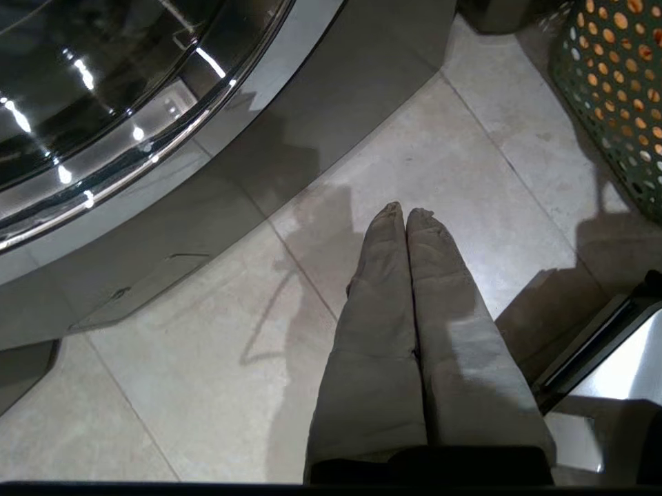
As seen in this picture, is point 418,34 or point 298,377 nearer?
point 418,34

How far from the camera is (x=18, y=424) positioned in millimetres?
728

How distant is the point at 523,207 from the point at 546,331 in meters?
0.179

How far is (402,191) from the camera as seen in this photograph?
660mm

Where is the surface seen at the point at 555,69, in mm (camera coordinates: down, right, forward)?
(-246, 309, 595)

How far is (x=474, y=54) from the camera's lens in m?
0.656

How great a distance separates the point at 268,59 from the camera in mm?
311

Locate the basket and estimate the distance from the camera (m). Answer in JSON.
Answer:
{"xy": [652, 138], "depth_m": 0.472}

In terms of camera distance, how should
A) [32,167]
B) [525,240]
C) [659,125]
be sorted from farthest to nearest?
[525,240] > [659,125] > [32,167]

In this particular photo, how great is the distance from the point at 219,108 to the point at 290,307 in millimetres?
399

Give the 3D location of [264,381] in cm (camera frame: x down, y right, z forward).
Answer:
(19.9, -9.8, 66.9)

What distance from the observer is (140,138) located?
313 millimetres

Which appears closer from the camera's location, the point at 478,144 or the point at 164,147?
the point at 164,147

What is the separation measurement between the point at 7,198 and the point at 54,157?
0.038 m

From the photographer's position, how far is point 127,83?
302 mm

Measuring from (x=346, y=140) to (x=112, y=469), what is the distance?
23.80 inches

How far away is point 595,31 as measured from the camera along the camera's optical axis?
46.3 cm

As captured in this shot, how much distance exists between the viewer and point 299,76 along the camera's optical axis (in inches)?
15.21
